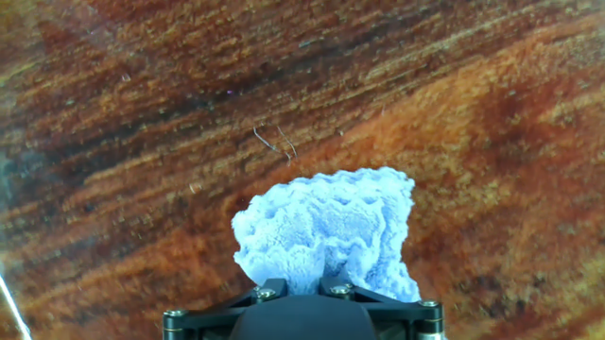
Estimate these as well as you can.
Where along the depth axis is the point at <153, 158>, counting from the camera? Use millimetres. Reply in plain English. It's 284 millimeters away.
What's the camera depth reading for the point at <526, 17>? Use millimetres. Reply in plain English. 275 millimeters.
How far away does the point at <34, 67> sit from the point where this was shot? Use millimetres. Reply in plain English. It's about 283 millimeters away.
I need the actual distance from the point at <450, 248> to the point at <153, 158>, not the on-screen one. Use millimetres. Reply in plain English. I get 205 millimeters.
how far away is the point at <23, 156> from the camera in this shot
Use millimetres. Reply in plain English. Around 286 millimeters.
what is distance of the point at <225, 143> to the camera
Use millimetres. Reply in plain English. I'd estimate 283 millimeters.
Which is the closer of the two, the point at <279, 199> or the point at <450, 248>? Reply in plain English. Closer: the point at <279, 199>
